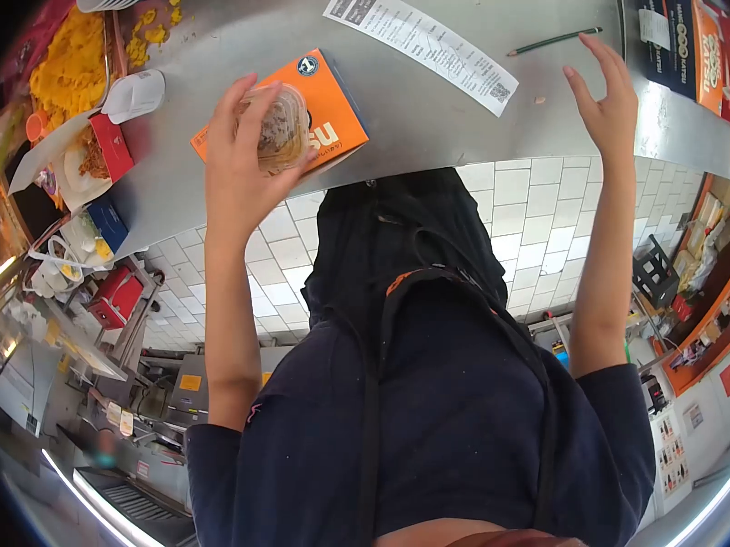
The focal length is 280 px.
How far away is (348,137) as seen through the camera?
25.5 cm

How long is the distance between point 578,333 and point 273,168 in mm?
380

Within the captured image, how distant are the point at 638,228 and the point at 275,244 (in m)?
2.64

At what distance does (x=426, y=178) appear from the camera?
0.51m

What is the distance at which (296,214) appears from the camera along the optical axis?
4.506 ft

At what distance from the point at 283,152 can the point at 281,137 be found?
1.5 centimetres

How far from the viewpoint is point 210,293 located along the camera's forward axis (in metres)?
0.27

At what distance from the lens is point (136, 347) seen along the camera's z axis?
1.72m

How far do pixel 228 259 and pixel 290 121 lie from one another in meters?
0.14

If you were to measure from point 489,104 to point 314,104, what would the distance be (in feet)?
0.67

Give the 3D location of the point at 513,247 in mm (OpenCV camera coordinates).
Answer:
(872, -151, 1484)

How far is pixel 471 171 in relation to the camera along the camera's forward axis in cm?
120.6

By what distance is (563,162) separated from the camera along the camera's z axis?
1.10 m

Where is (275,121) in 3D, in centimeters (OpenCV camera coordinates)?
(-7.8, -12.8, 20.5)

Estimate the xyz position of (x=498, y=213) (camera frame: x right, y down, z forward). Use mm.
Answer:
(696, -318, 1335)

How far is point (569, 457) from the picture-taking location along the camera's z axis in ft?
0.42

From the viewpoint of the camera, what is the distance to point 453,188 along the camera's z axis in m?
0.51
